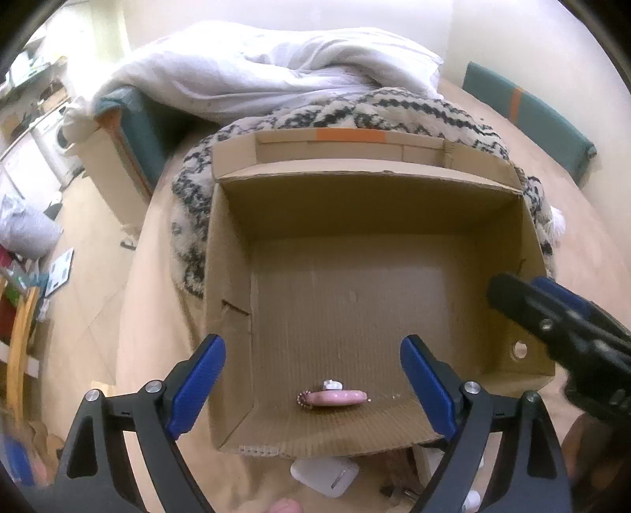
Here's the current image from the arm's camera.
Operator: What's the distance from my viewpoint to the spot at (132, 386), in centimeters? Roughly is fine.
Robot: 20 centimeters
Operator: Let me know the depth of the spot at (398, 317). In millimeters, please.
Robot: 236 millimeters
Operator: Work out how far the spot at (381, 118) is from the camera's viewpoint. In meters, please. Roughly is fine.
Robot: 0.33 meters
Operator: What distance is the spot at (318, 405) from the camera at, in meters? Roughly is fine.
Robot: 0.19 meters
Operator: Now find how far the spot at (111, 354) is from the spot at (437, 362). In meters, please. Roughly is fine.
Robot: 1.04 meters
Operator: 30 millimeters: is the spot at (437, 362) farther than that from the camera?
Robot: yes
